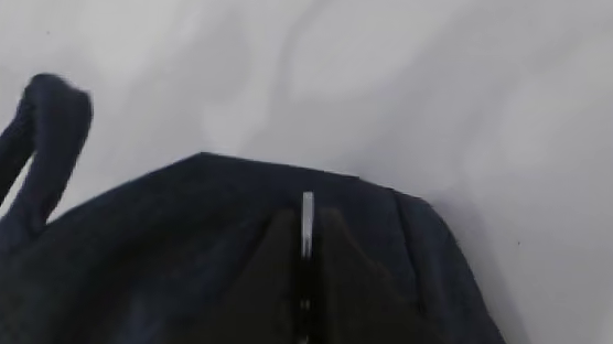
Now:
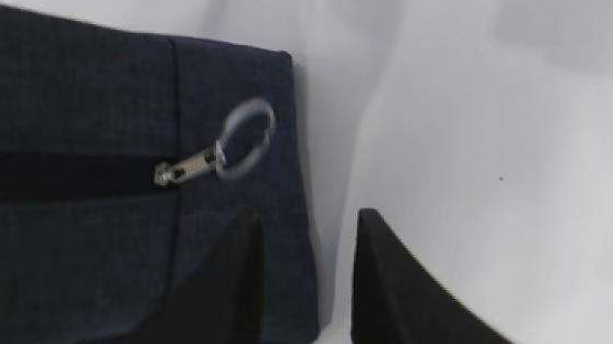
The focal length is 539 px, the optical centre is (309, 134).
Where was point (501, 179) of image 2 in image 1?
[526, 242]
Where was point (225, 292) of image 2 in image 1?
on the gripper
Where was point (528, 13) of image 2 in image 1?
[564, 120]
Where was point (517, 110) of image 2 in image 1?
[546, 192]
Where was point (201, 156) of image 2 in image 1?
moved
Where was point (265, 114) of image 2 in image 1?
moved
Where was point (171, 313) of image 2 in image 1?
on the gripper
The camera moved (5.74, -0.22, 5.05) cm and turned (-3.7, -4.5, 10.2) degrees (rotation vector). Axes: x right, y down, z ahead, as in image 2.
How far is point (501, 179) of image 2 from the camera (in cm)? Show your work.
Same point in image 1: (526, 242)
Lens distortion: small
Without the rotation = (526, 242) rotated by (3.7, 4.5, -10.2) degrees = (588, 165)
Parallax in x = 588 − 501 = 87 px
Pixels from centre = 588 − 309 = 279 px
Depth = (focal length × move right − pixels from centre × move ahead) / parallax = (539 × 5.74 − 279 × 5.05) / 87 = (3093.86 − 1408.95) / 87 = 1684.91 / 87 = 19.4 cm
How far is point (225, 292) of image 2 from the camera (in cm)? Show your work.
Same point in image 1: it moves with the camera, so can't triangulate
Depth by eye ≈ 8.4 cm
